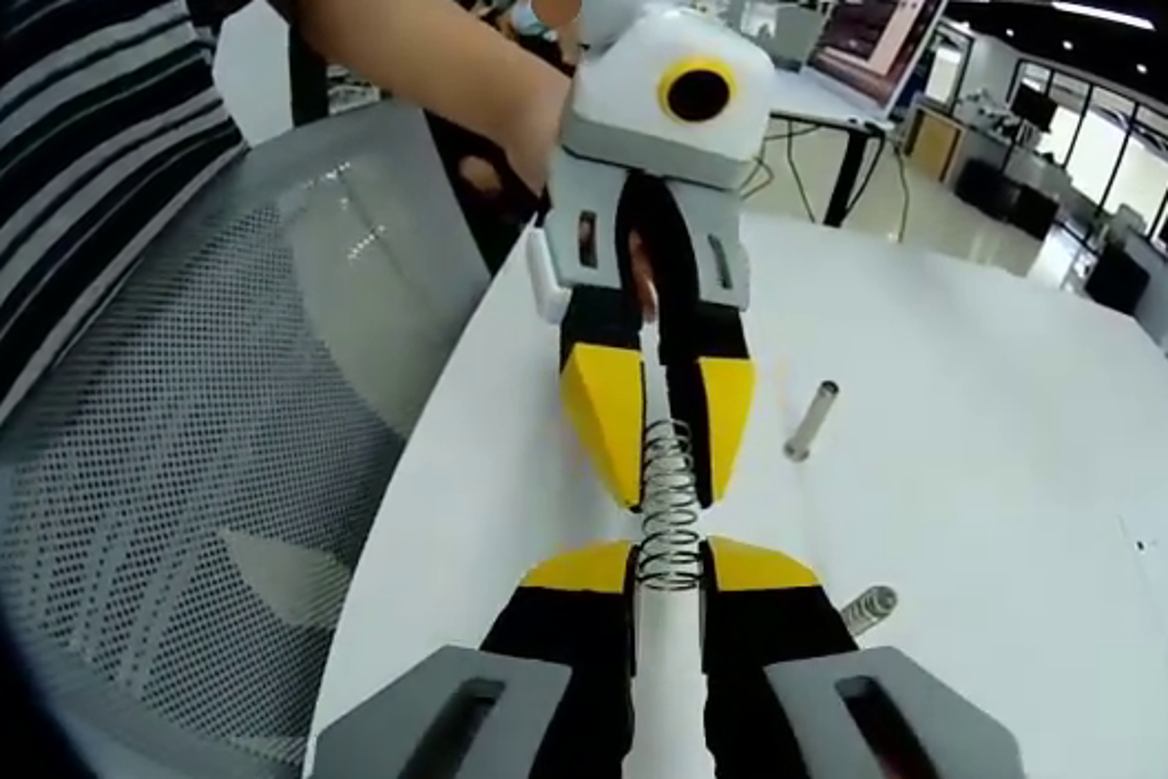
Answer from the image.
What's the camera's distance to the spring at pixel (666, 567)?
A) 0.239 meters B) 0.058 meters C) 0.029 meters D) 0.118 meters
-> D
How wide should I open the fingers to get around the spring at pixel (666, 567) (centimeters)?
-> 1.6 centimeters.
